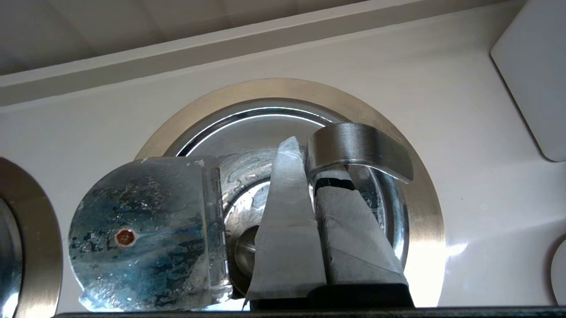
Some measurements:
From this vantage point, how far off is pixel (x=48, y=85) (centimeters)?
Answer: about 30.0 centimeters
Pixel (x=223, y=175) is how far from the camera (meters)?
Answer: about 0.267 meters
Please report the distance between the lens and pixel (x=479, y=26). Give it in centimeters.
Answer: about 32.6 centimeters
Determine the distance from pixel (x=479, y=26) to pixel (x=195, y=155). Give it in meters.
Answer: about 0.348 meters
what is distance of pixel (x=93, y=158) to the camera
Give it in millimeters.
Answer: about 290 millimeters
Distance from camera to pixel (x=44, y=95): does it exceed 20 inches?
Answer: no
